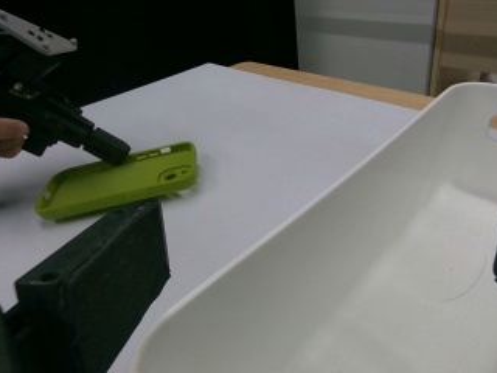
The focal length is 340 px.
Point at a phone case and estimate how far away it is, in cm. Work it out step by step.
Location: (92, 187)
Endpoints: (37, 200), (194, 163)
Apparent span = √((194 − 37)² + (200 − 163)²) = 161 px
Real span ≈ 15.3 cm
Depth = focal length × real span / apparent span = 340 × 15.3 / 161 = 32.3 cm
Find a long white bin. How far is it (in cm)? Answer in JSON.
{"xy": [362, 291], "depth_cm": 22.0}
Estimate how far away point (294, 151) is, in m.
0.387
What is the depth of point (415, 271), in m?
0.230
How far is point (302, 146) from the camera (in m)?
0.391
